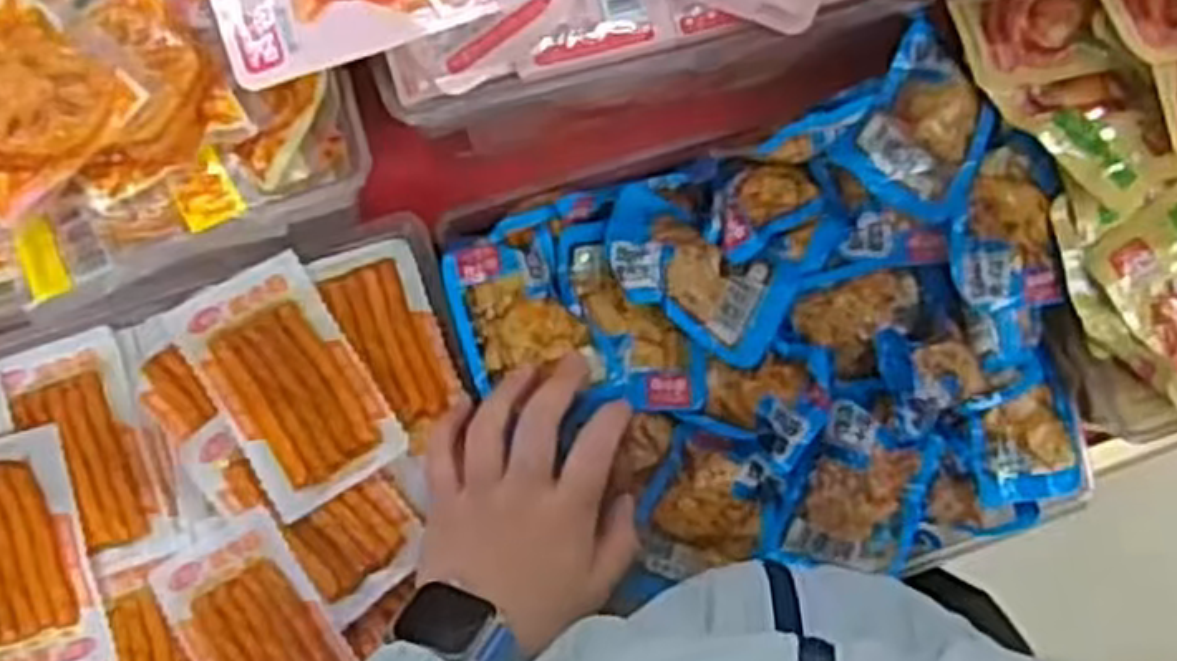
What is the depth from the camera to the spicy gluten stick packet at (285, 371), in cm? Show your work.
Edge pixels: (225, 281), (351, 488)
Physical span across the line of sight ≈ 12.0 cm
Span in pixels = sqrt((351 - 225)^2 + (488 - 281)^2) = 242 px
Focal length ≈ 1240 px
Depth = focal length * physical span / span in pixels = 1240 * 12.0 / 242 = 61.5 cm
